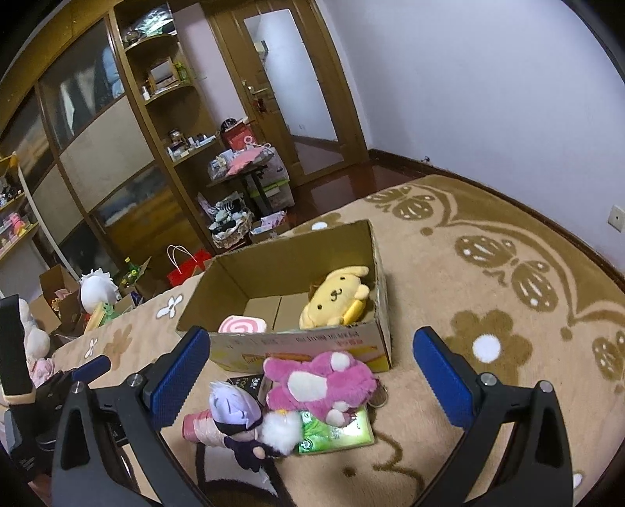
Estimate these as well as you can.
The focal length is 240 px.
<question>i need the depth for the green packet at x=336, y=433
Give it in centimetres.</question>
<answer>Roughly 18.8 centimetres from the viewpoint.</answer>
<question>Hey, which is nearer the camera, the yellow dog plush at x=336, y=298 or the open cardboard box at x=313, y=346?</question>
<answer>The open cardboard box is the nearer one.</answer>
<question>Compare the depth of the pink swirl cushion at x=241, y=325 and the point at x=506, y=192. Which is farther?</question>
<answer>The point at x=506, y=192 is deeper.</answer>
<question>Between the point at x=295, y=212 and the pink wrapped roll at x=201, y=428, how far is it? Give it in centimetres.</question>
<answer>roughly 161.1 centimetres</answer>
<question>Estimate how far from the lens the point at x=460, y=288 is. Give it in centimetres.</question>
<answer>Around 28.3 centimetres.</answer>
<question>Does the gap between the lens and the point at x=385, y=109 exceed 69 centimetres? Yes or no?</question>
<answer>yes</answer>
